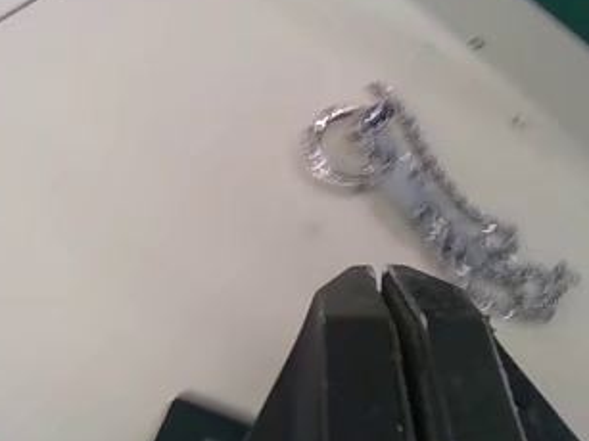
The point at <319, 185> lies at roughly 16.9 centimeters from the camera.
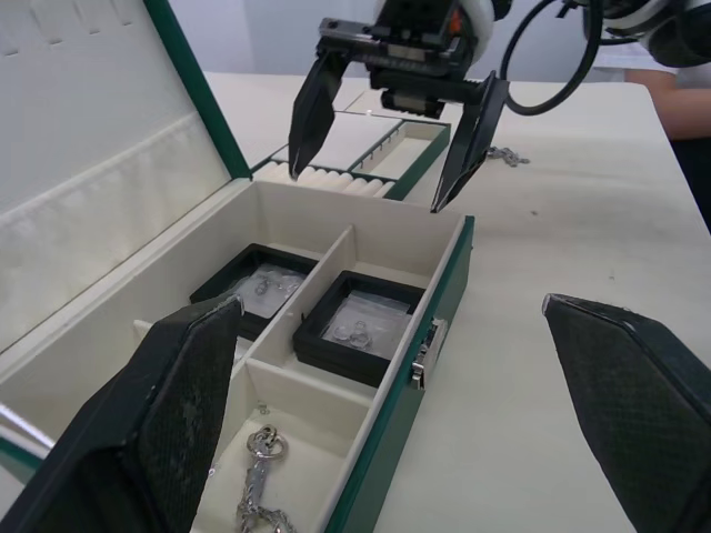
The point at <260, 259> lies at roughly 32.2 centimeters from the camera.
